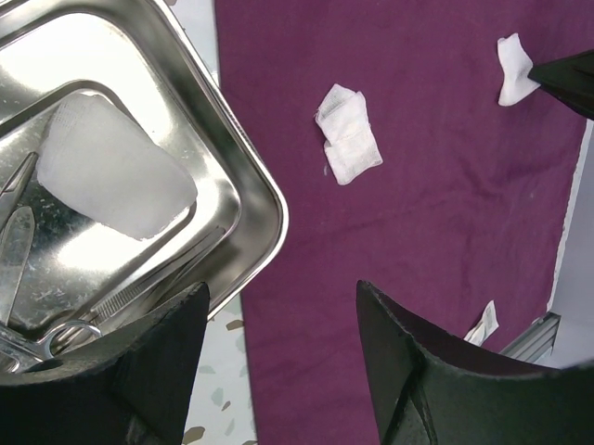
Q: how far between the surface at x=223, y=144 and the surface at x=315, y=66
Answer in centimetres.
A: roughly 9.4 cm
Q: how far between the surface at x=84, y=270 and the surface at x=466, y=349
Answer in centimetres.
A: roughly 19.2 cm
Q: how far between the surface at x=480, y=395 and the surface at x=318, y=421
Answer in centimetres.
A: roughly 34.3 cm
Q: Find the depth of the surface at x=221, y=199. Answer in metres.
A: roughly 0.232 m
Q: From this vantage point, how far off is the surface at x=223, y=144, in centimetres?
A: roughly 20.2 cm
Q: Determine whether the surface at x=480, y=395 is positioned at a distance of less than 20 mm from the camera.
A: no
